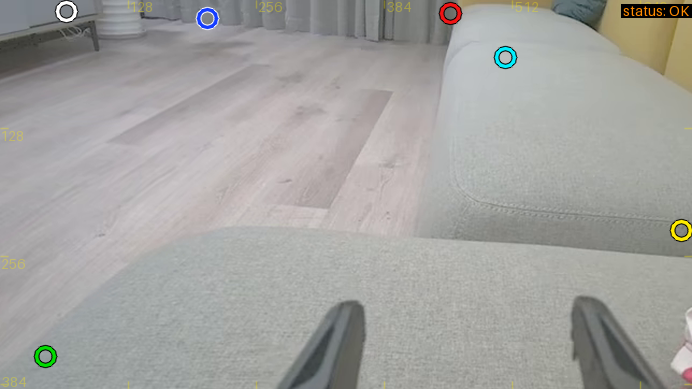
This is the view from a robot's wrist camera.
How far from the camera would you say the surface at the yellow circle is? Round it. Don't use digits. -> Fifty-two centimetres
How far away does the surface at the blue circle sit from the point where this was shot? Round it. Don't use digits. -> Three hundred ninety-six centimetres
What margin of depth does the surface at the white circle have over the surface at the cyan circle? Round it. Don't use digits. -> One hundred fifty-one centimetres
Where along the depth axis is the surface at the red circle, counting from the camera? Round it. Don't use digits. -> Three hundred fifty-eight centimetres
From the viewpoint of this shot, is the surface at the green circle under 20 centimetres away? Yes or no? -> No
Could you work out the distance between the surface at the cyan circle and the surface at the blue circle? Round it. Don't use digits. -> Three hundred thirteen centimetres
